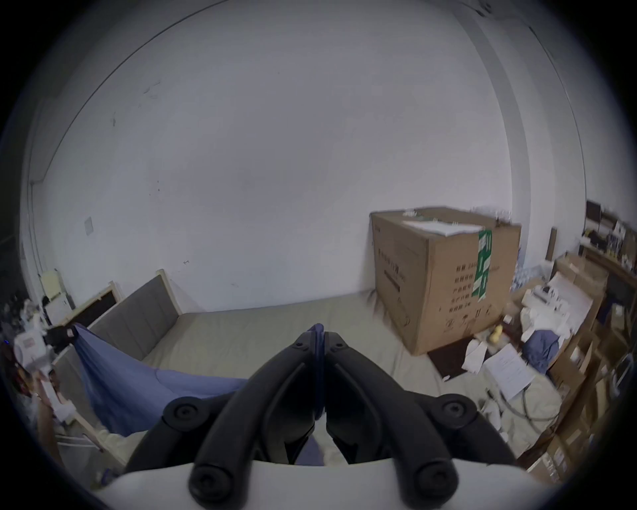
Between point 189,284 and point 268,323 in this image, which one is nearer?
point 268,323

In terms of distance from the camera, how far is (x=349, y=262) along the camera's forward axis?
1148 mm

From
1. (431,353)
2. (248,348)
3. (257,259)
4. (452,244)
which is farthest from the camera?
(257,259)

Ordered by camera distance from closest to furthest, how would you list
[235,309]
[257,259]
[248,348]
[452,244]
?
[452,244] < [248,348] < [257,259] < [235,309]

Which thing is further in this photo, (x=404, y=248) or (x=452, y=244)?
(x=404, y=248)

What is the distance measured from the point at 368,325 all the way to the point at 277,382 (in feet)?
3.013

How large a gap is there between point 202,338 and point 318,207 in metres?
1.030

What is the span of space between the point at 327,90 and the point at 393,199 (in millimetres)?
764

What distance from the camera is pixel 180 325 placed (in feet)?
3.447

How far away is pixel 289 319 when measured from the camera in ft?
3.400

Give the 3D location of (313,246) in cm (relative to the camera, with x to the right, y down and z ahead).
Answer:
(-3.0, -5.5, 110.5)

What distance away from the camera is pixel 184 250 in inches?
42.10

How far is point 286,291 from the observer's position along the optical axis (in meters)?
1.186

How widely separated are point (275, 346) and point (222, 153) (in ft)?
3.597

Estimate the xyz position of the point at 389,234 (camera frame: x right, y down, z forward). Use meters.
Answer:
(0.327, -0.095, 0.831)

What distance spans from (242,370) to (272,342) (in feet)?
0.707

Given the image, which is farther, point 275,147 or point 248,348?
point 275,147

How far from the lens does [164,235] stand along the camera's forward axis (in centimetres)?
102.6

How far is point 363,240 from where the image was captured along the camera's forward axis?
1.110 meters

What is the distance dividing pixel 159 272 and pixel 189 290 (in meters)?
0.288

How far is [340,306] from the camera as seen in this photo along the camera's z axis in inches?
42.88

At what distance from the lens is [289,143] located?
36.23 inches

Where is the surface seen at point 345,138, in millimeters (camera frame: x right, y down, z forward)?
(155, -652, 924)
